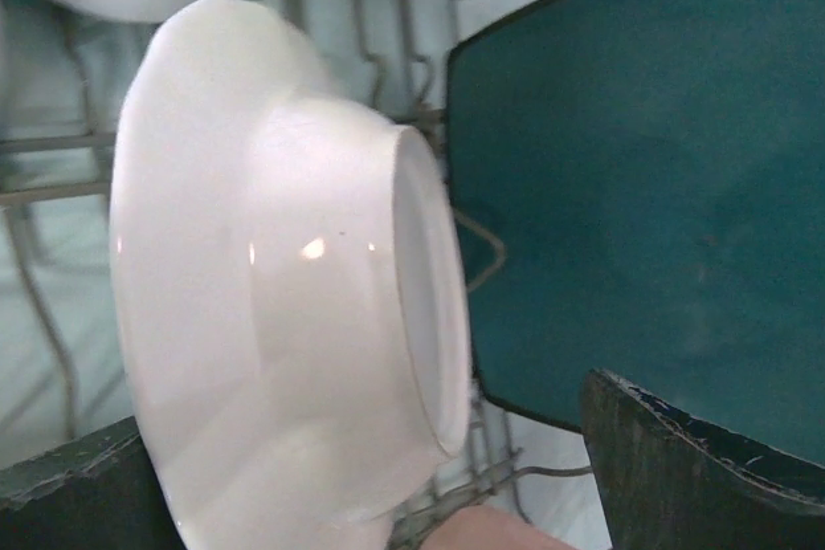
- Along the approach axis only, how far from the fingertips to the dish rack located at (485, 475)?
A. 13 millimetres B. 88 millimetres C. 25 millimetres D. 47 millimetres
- D.
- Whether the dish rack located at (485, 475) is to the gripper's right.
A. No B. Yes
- B.
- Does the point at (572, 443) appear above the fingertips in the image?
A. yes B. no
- B.
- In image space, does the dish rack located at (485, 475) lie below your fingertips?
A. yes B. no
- A.
